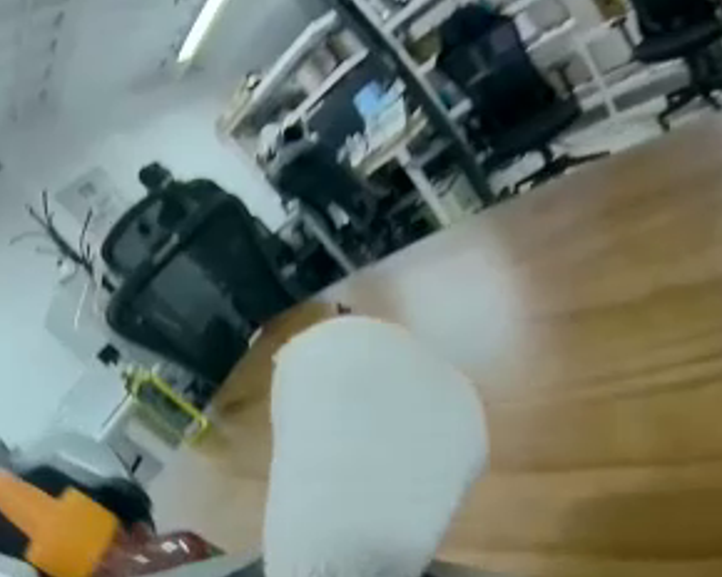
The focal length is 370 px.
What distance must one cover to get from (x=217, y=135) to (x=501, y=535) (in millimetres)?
4105

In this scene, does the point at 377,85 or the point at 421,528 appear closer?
the point at 421,528

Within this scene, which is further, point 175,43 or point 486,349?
point 175,43

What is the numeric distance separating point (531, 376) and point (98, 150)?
3.55 meters

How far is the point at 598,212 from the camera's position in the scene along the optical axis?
317 mm

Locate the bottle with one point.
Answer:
(73,530)

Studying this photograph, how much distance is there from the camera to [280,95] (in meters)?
3.76

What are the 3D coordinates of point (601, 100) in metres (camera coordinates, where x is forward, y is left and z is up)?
(2.344, -1.648, 1.352)

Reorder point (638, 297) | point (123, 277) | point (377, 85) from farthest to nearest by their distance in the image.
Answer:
point (377, 85) → point (123, 277) → point (638, 297)

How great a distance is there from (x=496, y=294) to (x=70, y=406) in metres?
1.88

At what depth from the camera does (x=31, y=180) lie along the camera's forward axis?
2.25 metres

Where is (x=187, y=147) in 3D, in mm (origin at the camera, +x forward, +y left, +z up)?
(3313, 1582, 1365)

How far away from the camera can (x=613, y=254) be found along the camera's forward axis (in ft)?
0.86

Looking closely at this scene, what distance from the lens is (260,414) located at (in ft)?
1.47

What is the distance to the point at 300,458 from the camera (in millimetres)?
80

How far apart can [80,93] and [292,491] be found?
3.87m

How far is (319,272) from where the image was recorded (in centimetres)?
333.6

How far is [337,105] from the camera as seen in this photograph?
9.789 ft
